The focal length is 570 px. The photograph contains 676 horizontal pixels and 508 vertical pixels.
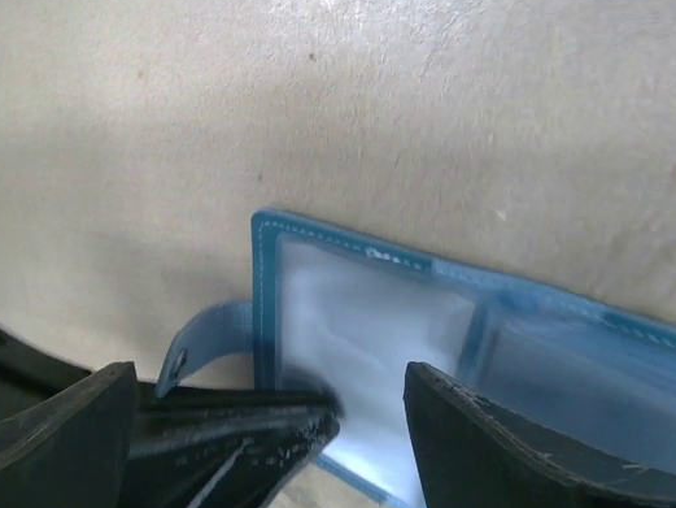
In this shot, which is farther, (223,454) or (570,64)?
(223,454)

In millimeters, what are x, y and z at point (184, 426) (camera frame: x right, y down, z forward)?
(-45, 51, 160)

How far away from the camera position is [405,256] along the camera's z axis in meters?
0.164

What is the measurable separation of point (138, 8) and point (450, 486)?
0.165 m

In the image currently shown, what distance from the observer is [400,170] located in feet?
0.511

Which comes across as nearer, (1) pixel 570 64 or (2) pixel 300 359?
(1) pixel 570 64

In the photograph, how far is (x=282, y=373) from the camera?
8.22 inches

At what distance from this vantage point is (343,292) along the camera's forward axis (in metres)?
0.181

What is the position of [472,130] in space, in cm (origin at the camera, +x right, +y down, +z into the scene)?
(3.2, -3.0, 14.2)

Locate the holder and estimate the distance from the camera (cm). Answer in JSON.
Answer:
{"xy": [519, 338], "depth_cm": 15.7}

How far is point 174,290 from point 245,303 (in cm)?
4.0

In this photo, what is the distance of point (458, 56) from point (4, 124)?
0.204 meters

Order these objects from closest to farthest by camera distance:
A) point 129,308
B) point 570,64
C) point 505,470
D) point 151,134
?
point 505,470 → point 570,64 → point 151,134 → point 129,308

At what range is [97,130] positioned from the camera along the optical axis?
0.686 feet

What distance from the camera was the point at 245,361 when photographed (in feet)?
0.717

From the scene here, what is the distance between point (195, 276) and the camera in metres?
0.214

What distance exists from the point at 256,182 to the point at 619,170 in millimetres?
101

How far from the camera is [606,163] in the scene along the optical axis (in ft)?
0.431
